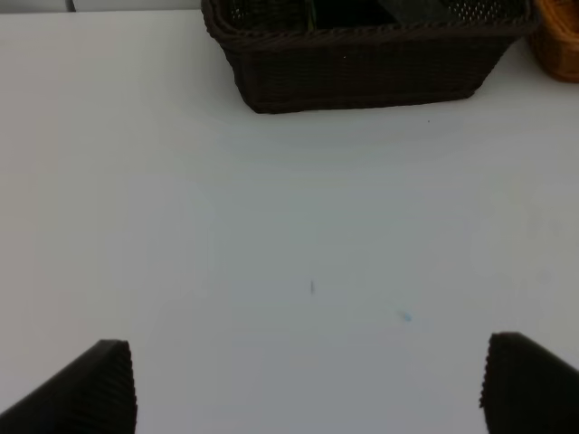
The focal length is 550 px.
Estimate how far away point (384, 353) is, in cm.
40.3
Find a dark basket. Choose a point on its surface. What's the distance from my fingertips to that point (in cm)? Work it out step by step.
Where the fingertips would meet: pixel (309, 354), depth ≈ 12.4 cm
Dark basket: pixel (290, 68), depth ≈ 47.8 cm
Forward = object depth − fingertip depth = 47.8 − 12.4 = 35.4 cm
Right of the fingertips ≈ -0.7 cm
Down from the fingertips ≈ -16.2 cm
Distance = √(forward² + right² + down²) = √(35.4² + (-0.7)² + (-16.2)²) = 38.9 cm
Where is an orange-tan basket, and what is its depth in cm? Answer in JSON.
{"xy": [554, 42], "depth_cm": 55.4}
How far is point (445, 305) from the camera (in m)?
0.429
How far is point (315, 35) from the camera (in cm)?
44.0
